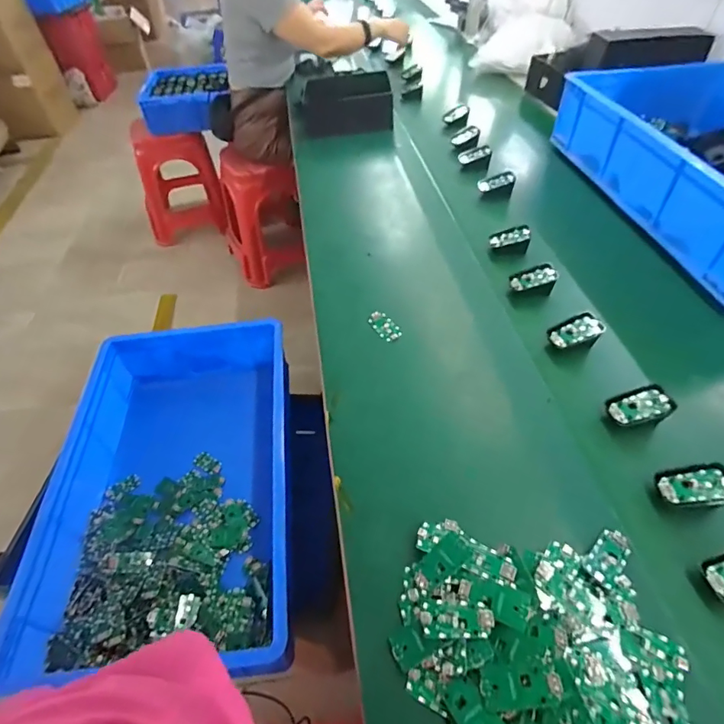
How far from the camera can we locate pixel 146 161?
1.994 meters

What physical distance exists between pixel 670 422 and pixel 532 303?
42.7 cm

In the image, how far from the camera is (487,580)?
17.70 inches

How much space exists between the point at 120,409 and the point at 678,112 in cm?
139.5

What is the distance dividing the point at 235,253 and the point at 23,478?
123.2 cm

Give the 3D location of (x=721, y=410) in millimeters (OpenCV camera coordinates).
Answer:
(647, 87, 847)

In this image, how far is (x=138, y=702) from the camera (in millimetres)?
223

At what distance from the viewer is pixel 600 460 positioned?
1.885ft

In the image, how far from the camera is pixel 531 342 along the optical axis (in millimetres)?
704

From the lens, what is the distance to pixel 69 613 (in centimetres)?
69.8

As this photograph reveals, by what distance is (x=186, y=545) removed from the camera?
794mm

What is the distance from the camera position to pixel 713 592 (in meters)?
0.444

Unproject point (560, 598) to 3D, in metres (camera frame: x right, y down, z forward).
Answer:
(0.186, 0.222, 0.436)

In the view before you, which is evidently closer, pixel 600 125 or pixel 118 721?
pixel 118 721

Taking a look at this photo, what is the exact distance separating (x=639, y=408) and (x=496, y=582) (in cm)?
29.2

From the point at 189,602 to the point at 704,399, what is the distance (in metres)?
0.986

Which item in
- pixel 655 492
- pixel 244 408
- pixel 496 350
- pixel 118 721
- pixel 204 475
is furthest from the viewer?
pixel 244 408

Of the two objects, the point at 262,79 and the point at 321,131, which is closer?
the point at 321,131

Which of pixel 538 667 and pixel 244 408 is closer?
pixel 538 667

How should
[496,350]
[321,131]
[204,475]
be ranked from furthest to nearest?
[321,131] → [204,475] → [496,350]

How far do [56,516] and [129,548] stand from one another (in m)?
0.131

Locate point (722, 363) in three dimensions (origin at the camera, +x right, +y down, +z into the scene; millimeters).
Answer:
(648, 1, 843)

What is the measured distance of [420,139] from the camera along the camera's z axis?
1.167m
